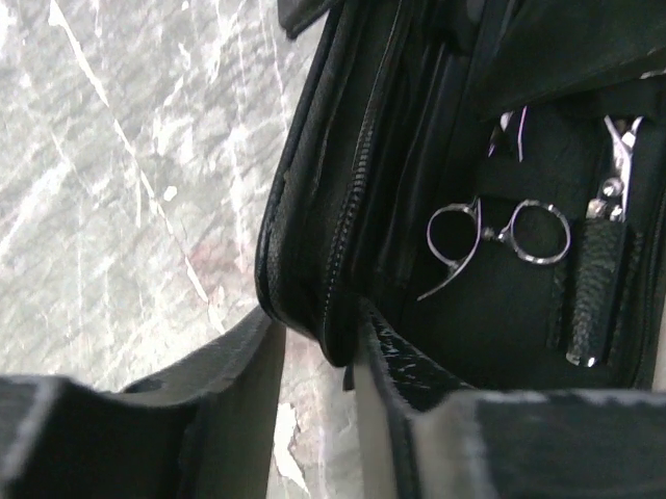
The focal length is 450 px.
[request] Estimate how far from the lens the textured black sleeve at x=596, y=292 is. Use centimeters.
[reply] 16.4 centimeters.
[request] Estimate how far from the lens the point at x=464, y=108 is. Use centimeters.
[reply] 19.9 centimeters.
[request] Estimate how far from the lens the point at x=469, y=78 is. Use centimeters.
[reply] 20.2 centimeters.
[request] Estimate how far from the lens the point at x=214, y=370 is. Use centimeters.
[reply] 8.3 centimeters.
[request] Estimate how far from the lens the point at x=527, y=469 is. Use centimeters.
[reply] 3.0 centimeters.
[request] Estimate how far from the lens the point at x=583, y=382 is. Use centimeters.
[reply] 16.2 centimeters.
